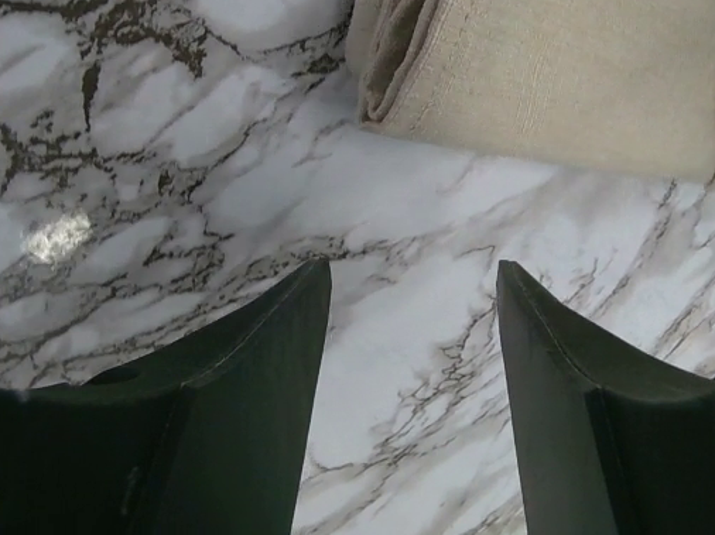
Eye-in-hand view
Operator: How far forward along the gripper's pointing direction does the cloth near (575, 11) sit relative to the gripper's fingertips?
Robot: 4.5cm.
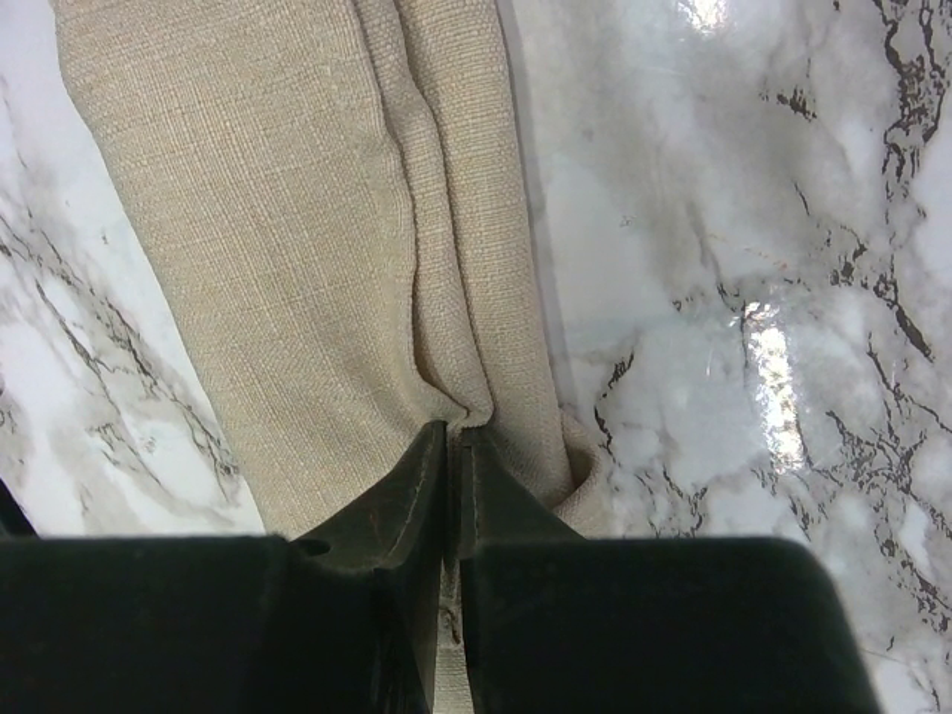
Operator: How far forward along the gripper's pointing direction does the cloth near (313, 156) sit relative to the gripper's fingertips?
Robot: 2.8cm.
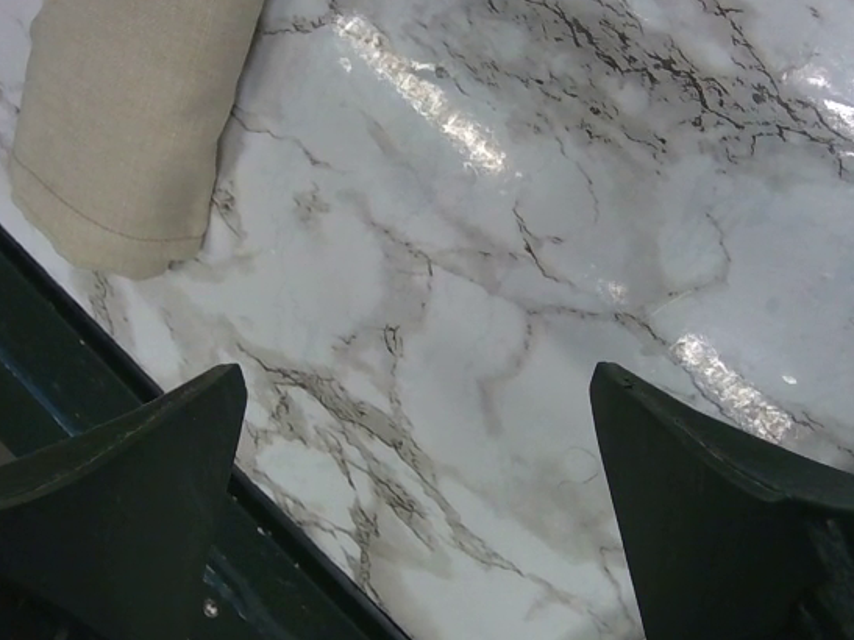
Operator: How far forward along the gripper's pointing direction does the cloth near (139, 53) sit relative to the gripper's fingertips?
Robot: 11.8cm.
